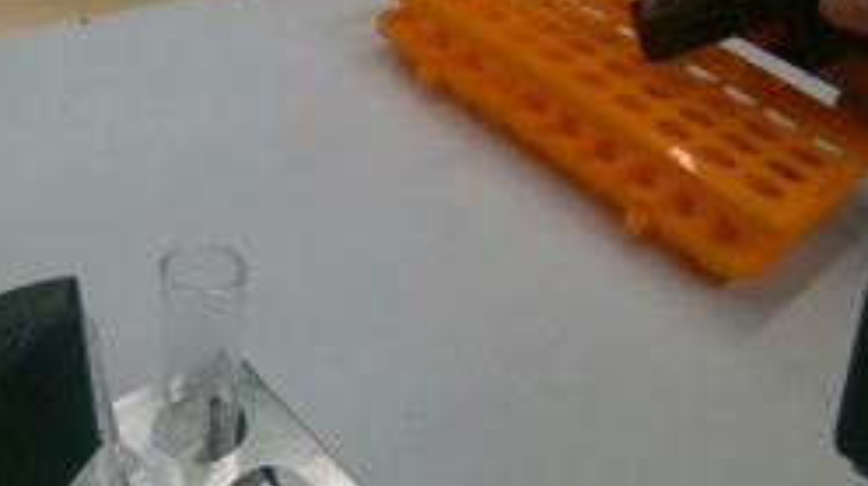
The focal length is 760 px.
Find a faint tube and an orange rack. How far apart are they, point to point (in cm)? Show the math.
Faint tube: pixel (201, 270), depth ≈ 13.5 cm
Orange rack: pixel (722, 159), depth ≈ 32.8 cm
Gap in the image plane ≈ 18.6 cm
Depth gap = 32.8 - 13.5 = 19.3 cm
Straight-line distance = √(gap in the image plane² + depth gap²) = √(18.6² + 19.3²) = 26.8 cm
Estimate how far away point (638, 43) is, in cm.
38.8
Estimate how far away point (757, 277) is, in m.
0.347
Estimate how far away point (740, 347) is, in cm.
31.2
